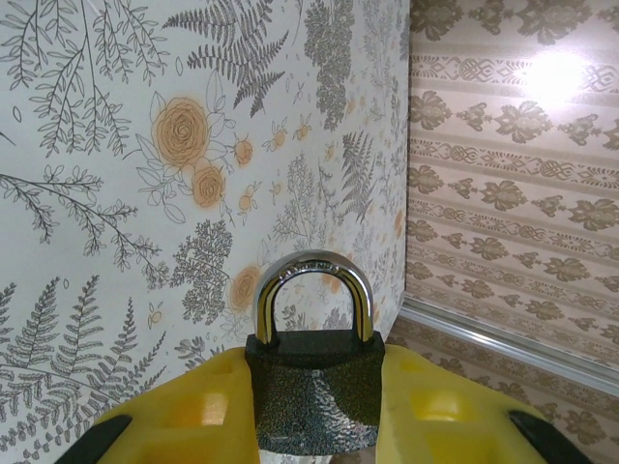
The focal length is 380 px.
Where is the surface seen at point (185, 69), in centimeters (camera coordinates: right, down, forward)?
(-7.1, -9.1, 20.8)

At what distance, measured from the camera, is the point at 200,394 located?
7.1 cm

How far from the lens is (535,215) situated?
630mm

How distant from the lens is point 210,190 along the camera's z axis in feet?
0.827

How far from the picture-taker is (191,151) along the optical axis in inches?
9.00

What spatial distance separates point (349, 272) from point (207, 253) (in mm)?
193

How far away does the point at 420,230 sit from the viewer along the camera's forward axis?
0.794 meters

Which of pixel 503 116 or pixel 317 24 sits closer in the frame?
pixel 317 24

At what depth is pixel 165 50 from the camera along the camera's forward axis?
0.639 ft

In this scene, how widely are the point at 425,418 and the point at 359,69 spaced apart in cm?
38.3

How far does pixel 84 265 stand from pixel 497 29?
518 mm

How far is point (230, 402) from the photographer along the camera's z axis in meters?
0.069

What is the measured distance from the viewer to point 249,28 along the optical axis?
0.242 meters

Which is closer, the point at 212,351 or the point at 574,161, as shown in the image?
the point at 212,351

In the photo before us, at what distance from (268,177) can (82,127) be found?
152mm

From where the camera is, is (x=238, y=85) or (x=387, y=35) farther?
(x=387, y=35)

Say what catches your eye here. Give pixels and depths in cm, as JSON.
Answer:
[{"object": "dark grey padlock", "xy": [312, 377], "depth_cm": 8.4}]

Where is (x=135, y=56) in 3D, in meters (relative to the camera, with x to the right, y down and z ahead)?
(-0.086, -0.086, 0.182)
